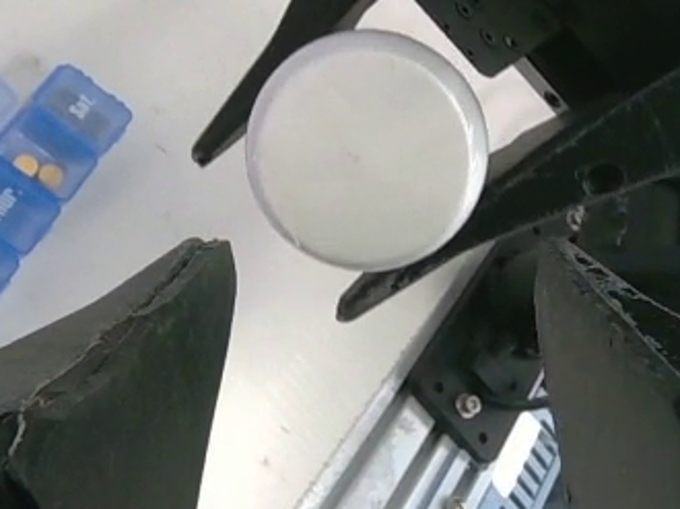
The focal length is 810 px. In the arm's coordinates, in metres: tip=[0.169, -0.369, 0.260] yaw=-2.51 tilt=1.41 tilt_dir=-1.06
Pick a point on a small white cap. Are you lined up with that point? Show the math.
Small white cap: pixel (367, 137)
Where the gripper would land if lowered vertically: (380, 254)
Offset right in the picture: about -0.010 m
Offset up in the picture: about 0.016 m
Picture right, in the arm's axes = (cos(yaw), sin(yaw)) = (cos(-2.51), sin(-2.51)) = (-0.807, -0.590)
Picture up, in the arm's axes = (-sin(yaw), cos(yaw)) = (0.590, -0.807)
Move = offset right * picture right + offset up * picture up = -0.010 * (-0.807, -0.590) + 0.016 * (0.590, -0.807) = (0.018, -0.007) m
Target = tip + move = (0.169, -0.369) + (0.018, -0.007) = (0.187, -0.376) m
Distance to move = sqrt(0.018^2 + (-0.007)^2) = 0.019 m
Lined up (within 0.02 m)? 0.019 < 0.02, so yes
